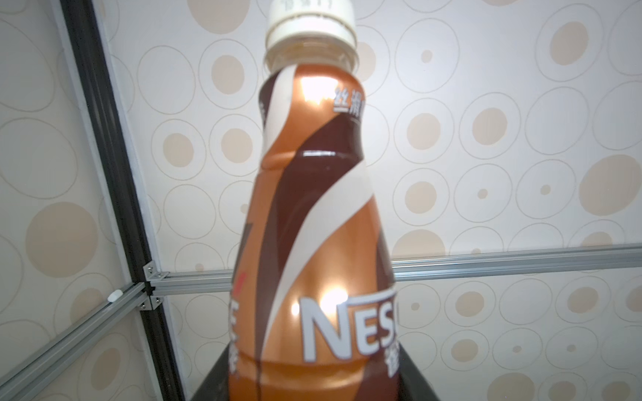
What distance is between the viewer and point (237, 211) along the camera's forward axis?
479mm

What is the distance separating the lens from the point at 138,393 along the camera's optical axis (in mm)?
481

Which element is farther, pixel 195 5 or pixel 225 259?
pixel 225 259

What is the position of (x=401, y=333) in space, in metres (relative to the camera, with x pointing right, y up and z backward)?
(0.175, -0.272, -0.547)

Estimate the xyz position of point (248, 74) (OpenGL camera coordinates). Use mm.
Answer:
(-126, 202, -425)

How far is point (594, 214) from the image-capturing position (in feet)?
1.557

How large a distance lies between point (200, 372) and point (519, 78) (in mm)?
842

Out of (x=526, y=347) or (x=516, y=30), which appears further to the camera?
(x=526, y=347)

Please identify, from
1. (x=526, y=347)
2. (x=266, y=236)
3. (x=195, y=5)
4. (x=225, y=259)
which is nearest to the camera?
(x=266, y=236)

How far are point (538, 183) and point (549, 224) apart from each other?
80 millimetres

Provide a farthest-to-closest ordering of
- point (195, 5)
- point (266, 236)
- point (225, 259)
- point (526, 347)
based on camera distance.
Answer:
1. point (526, 347)
2. point (225, 259)
3. point (195, 5)
4. point (266, 236)

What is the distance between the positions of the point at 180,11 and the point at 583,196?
76.9 cm

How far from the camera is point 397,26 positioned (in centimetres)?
40.9

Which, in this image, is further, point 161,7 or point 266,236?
point 161,7

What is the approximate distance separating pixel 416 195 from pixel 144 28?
1.790 ft

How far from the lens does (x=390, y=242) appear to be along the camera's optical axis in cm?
49.4

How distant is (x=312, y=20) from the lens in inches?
2.86

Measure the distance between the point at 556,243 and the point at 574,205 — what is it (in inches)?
2.87

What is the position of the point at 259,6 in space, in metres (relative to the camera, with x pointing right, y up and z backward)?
(-0.101, 0.295, -0.405)

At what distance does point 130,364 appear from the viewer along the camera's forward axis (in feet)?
1.528

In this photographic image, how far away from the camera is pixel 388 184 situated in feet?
1.528

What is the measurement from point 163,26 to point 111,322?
46.9 centimetres

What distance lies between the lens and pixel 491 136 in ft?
1.459
